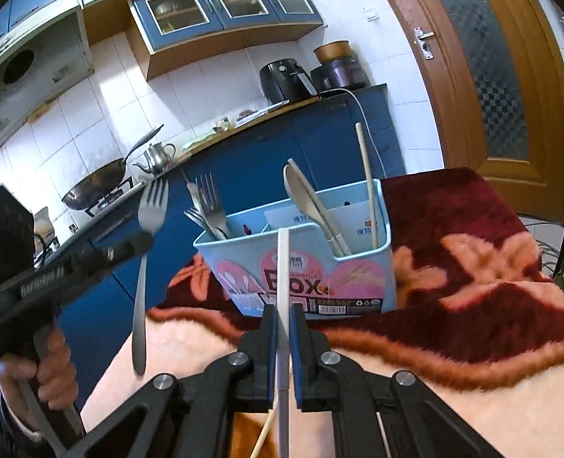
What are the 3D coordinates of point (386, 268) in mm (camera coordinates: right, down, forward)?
(86, 32, 188)

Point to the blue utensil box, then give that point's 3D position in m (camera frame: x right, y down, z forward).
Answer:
(320, 287), at (0.034, 0.052, 0.212)

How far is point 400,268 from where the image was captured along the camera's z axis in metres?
0.25

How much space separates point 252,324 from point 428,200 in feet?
1.02

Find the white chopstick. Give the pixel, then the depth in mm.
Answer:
(282, 267), 133 mm

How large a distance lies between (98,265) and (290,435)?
0.19m

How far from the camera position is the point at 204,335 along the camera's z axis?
0.895 ft

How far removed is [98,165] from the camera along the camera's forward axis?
0.95 metres

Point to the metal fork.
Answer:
(141, 298)

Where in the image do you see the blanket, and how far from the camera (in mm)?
(459, 351), 134 mm

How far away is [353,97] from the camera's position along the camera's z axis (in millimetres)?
1084

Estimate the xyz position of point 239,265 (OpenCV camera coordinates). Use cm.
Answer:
(-4.1, 3.5, 23.2)

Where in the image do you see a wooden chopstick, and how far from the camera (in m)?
[367,171], 0.205 m

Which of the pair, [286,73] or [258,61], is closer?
[286,73]

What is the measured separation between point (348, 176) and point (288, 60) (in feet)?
2.32

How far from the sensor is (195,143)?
1.09m

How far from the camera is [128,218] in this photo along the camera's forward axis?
66.4cm

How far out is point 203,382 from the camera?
63 millimetres

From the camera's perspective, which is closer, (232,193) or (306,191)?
(306,191)

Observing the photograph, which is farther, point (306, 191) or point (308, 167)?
point (308, 167)

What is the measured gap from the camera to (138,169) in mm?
1052

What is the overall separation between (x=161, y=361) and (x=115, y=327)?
62.5cm
